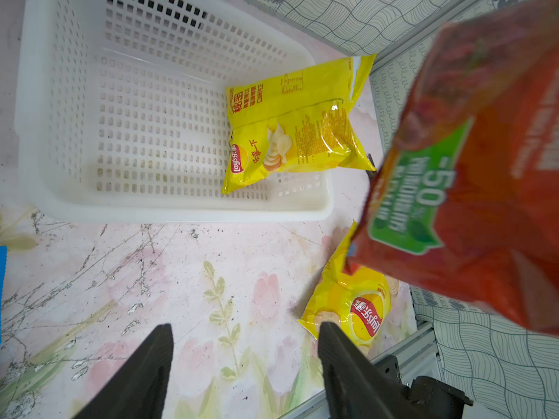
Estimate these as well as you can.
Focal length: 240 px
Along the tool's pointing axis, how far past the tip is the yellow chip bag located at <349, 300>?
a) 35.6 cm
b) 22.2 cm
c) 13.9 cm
b

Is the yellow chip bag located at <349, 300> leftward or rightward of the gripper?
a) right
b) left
a

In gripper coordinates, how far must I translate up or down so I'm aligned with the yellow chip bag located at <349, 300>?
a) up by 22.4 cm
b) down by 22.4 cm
b

